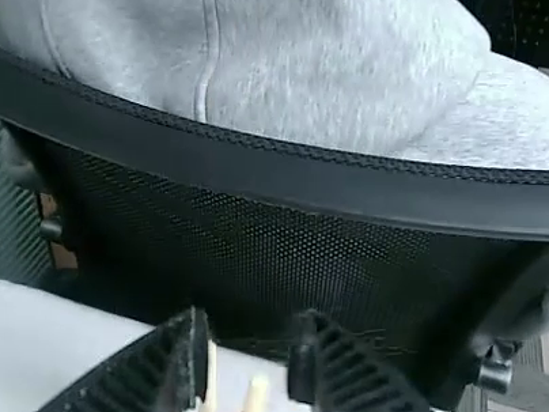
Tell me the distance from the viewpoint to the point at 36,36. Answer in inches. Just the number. 14.6
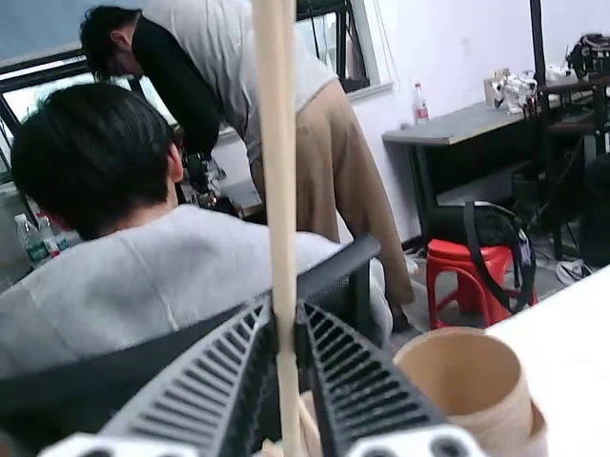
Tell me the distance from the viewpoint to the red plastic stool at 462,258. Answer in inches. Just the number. 51.2
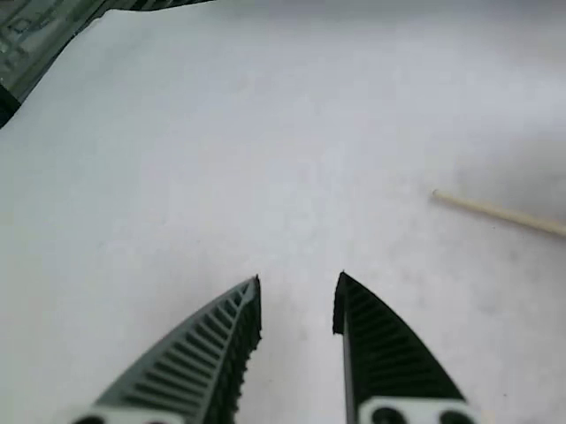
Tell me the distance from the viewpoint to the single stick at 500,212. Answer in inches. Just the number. 8.5
